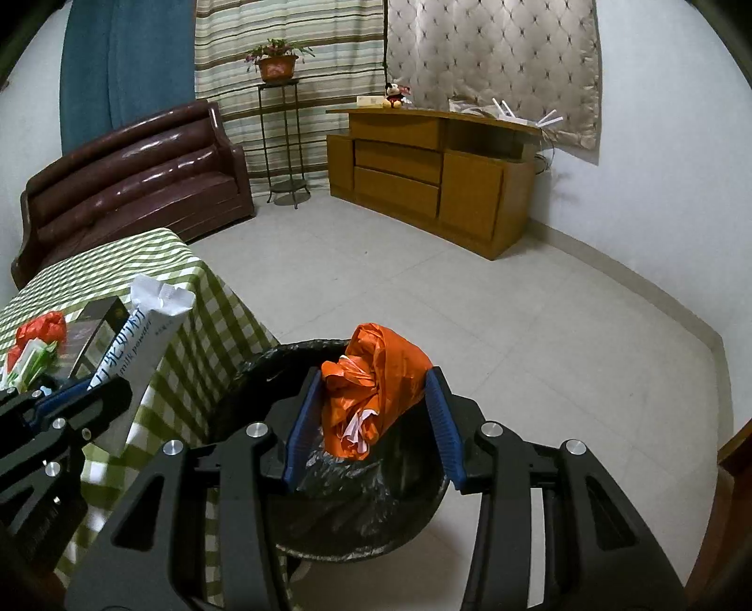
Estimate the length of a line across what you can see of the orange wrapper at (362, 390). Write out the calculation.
Real span: about 4.5 cm
Edges: (323, 433), (409, 341)
Apparent span = sqrt((409 - 323)^2 + (433 - 341)^2) = 126 px
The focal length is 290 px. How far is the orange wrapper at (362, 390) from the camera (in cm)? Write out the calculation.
Distance from the camera = focal length * real span / apparent span = 290 * 4.5 / 126 = 10.4 cm
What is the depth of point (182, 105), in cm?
142.7
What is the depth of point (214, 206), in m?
1.543
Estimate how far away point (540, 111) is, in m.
1.066
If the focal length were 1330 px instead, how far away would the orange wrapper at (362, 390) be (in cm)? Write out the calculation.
Distance from the camera = focal length * real span / apparent span = 1330 * 4.5 / 126 = 47.5 cm
